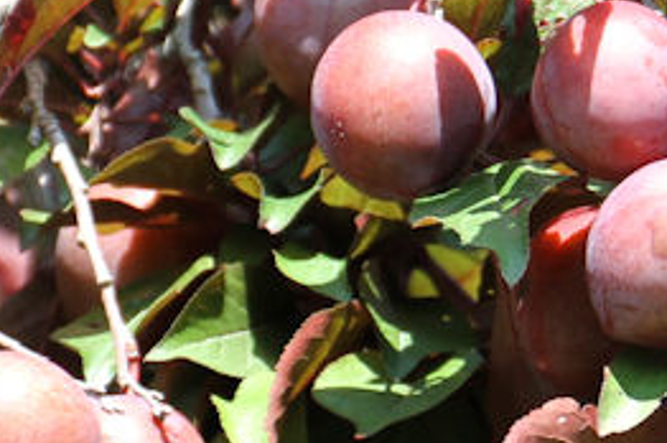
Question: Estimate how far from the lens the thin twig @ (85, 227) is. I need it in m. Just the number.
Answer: 0.506

